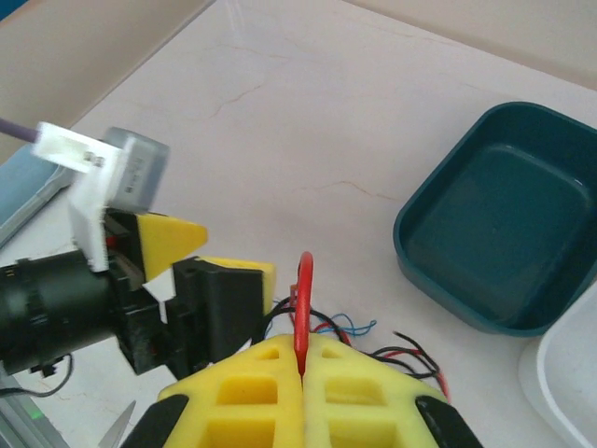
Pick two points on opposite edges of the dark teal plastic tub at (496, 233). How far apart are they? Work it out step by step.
Actual span ≈ 16.6 cm
Edge pixels: (447, 157), (590, 280)
Apparent span = √((590 − 447)² + (280 − 157)²) = 189 px
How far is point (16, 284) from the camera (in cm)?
17.9
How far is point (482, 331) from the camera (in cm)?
35.6
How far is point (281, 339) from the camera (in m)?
0.088
